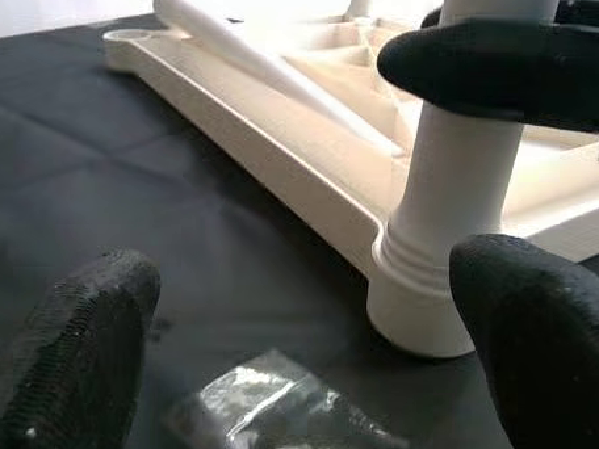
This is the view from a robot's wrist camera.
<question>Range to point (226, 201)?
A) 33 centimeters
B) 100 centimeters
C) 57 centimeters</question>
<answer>A)</answer>
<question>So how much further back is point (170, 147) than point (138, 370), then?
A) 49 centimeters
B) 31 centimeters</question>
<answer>B)</answer>
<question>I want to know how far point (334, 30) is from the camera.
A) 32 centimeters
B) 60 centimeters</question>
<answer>B)</answer>
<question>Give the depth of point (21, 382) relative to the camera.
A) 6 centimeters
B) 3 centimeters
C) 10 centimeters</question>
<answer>A)</answer>
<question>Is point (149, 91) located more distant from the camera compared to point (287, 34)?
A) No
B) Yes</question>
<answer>A)</answer>
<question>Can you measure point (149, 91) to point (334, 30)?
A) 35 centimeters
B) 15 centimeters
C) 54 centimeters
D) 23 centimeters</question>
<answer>D)</answer>
